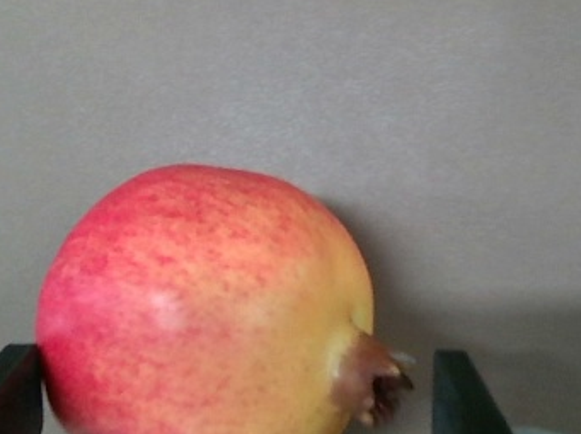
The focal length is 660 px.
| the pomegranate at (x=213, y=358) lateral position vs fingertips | left 0.004 metres |
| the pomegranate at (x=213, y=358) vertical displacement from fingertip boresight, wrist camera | up 0.018 metres |
